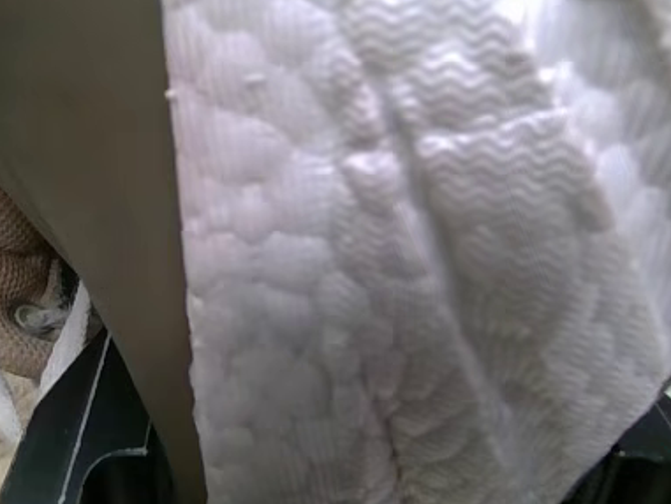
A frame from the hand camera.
true distance the spot at x=615, y=48 to the spot at x=432, y=6: 2 cm
true distance the spot at x=670, y=71 to the spot at x=66, y=415: 7 cm
true distance the spot at x=486, y=85 to the spot at x=138, y=466: 5 cm
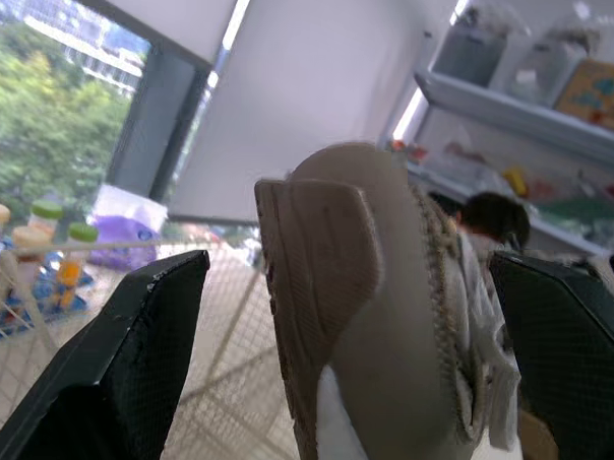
true distance the spot at x=174, y=46 to the spot at x=610, y=302: 108 cm
true distance the spot at x=322, y=382 to the spot at x=568, y=439: 5 cm
true distance the spot at x=535, y=331 to the spot at x=390, y=321: 3 cm
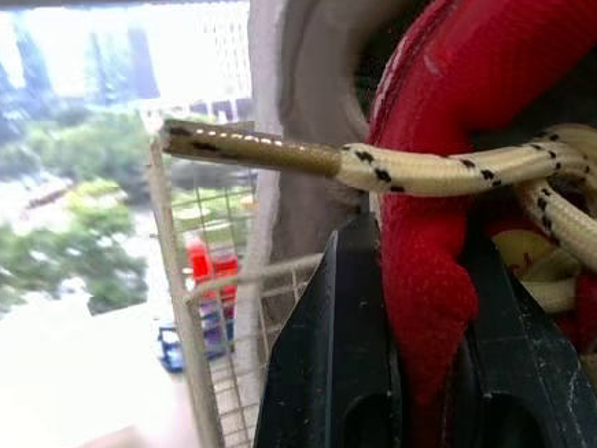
true distance the spot at x=352, y=330 to the spot at x=526, y=190: 3 cm
true distance the spot at x=330, y=69 to the spot at x=338, y=316: 11 cm
true distance the spot at x=442, y=232 to the spot at x=428, y=33: 3 cm
